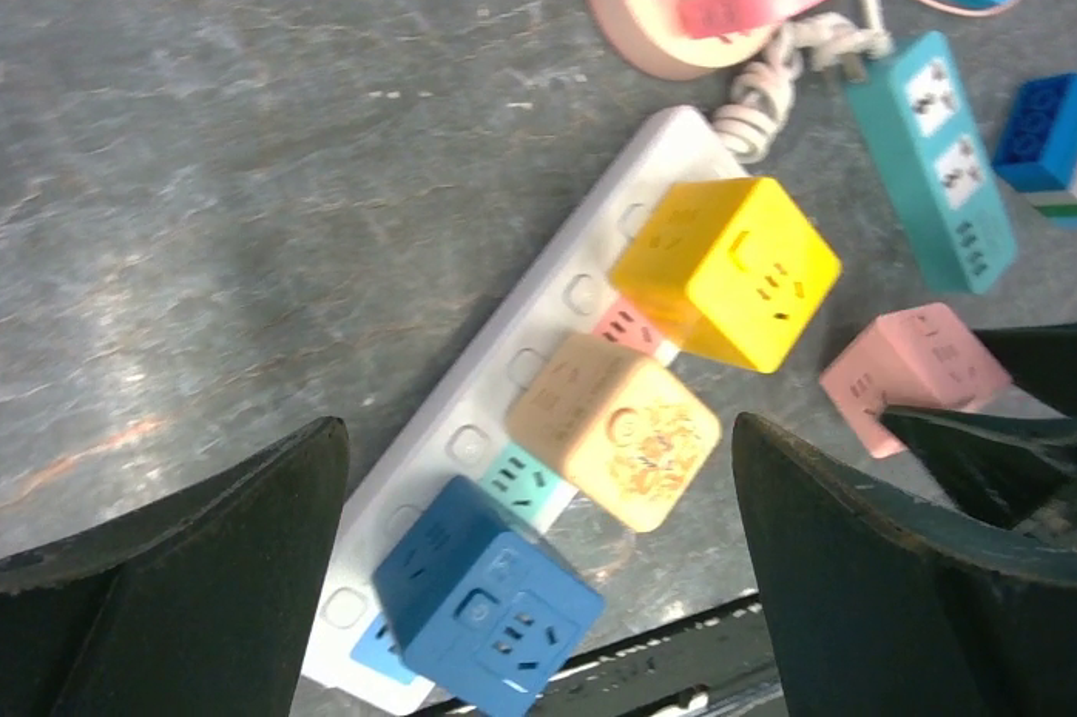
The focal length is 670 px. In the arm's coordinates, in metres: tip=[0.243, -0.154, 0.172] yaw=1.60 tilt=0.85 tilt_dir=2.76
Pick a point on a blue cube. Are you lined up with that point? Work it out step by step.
Blue cube: pixel (492, 608)
Spot straight below the gripper: (389, 351)
Gap right in the image ≈ 0.015 m
Gap up in the image ≈ -0.081 m
Image right, in the arm's axes = (cos(yaw), sin(yaw)) = (cos(1.60), sin(1.60)) = (-0.029, 1.000)
Image up, in the arm's axes = (-sin(yaw), cos(yaw)) = (-1.000, -0.029)
Move = gap right * image right + gap up * image up = 0.015 * (-0.029, 1.000) + (-0.081) * (-1.000, -0.029) = (0.081, 0.017) m
Target = tip + move = (0.243, -0.154) + (0.081, 0.017) = (0.324, -0.137) m
Distance to move = sqrt(0.081^2 + 0.017^2) = 0.083 m
Lined up (within 0.02 m)? 0.083 >= 0.02, so no
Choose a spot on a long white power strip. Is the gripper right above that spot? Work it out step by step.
Long white power strip: pixel (451, 440)
Spot straight below the gripper: (389, 351)
Gap right in the image ≈ 0.018 m
Gap up in the image ≈ -0.036 m
Image right, in the arm's axes = (cos(yaw), sin(yaw)) = (cos(1.60), sin(1.60)) = (-0.029, 1.000)
Image up, in the arm's axes = (-sin(yaw), cos(yaw)) = (-1.000, -0.029)
Move = gap right * image right + gap up * image up = 0.018 * (-0.029, 1.000) + (-0.036) * (-1.000, -0.029) = (0.035, 0.019) m
Target = tip + move = (0.243, -0.154) + (0.035, 0.019) = (0.278, -0.135) m
Distance to move = sqrt(0.035^2 + 0.019^2) = 0.040 m
Lined up (within 0.02 m)? 0.040 >= 0.02, so no
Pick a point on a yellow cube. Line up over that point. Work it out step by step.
Yellow cube: pixel (729, 265)
Spot straight below the gripper: (389, 351)
Gap right in the image ≈ 0.111 m
Gap up in the image ≈ 0.037 m
Image right, in the arm's axes = (cos(yaw), sin(yaw)) = (cos(1.60), sin(1.60)) = (-0.029, 1.000)
Image up, in the arm's axes = (-sin(yaw), cos(yaw)) = (-1.000, -0.029)
Move = gap right * image right + gap up * image up = 0.111 * (-0.029, 1.000) + 0.037 * (-1.000, -0.029) = (-0.040, 0.110) m
Target = tip + move = (0.243, -0.154) + (-0.040, 0.110) = (0.203, -0.044) m
Distance to move = sqrt((-0.040)^2 + 0.110^2) = 0.117 m
Lined up already (within 0.02 m)? 0.117 >= 0.02, so no
